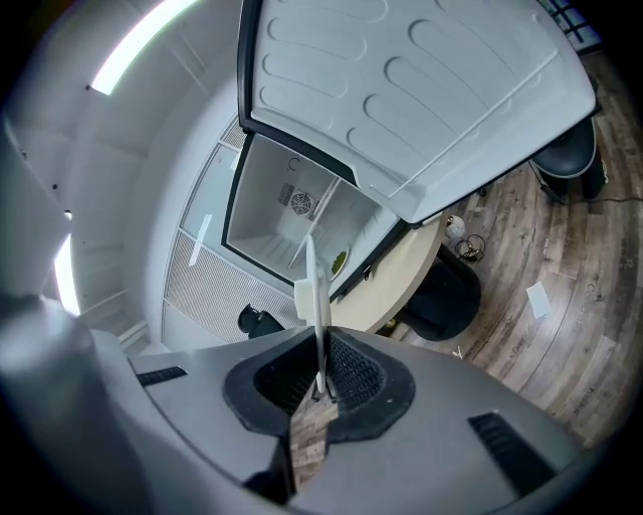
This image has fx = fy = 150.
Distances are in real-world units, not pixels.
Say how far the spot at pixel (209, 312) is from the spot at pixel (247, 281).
0.80 m.
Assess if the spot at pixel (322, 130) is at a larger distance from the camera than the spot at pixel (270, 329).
No.
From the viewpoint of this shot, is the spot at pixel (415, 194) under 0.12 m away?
No.
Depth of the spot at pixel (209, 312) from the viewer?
1.66 m.
